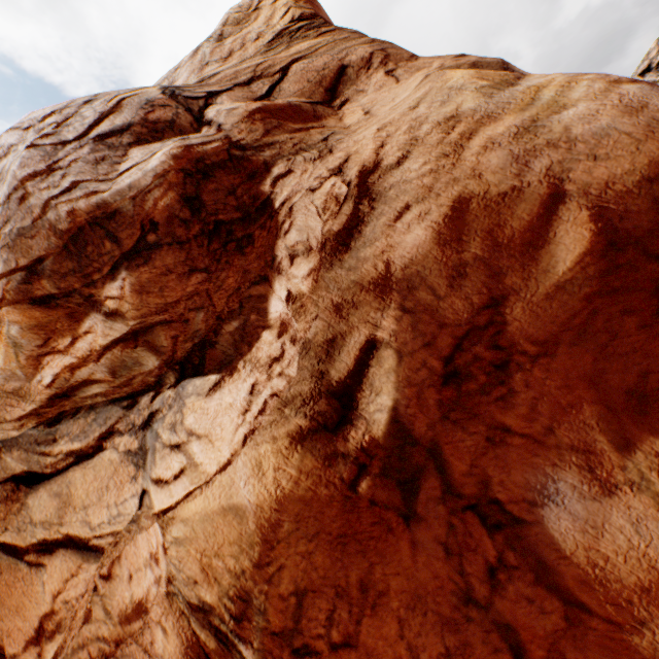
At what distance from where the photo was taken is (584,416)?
4.82 m

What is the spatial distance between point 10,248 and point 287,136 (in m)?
7.71

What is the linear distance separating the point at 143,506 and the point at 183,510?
3.61 ft

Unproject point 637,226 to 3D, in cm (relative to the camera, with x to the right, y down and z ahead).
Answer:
(424, -142, 453)

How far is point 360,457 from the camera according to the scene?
5.08m

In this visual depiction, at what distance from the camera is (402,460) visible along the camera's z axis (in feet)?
16.7

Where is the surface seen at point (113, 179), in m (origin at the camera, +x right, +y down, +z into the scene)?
(-5.28, -3.67, 8.07)

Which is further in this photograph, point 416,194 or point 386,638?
point 416,194

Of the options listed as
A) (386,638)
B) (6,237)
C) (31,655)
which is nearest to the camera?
(386,638)

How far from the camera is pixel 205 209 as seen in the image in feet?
23.8

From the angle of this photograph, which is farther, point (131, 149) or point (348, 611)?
point (131, 149)

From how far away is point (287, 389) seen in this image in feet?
19.0

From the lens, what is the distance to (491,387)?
5109 millimetres

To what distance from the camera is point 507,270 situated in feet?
16.4

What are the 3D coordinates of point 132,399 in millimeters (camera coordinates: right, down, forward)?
(-4329, 1526, 7234)

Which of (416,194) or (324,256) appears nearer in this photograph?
(416,194)

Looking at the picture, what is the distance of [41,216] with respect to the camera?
8227 mm

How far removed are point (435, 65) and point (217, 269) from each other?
8065mm

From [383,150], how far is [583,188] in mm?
3438

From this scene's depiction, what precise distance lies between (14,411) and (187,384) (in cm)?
425

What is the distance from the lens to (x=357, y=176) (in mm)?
6344

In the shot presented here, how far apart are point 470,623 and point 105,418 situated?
7.45 m

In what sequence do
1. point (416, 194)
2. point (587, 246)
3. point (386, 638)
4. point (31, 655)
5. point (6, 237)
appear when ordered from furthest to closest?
1. point (6, 237)
2. point (31, 655)
3. point (416, 194)
4. point (587, 246)
5. point (386, 638)
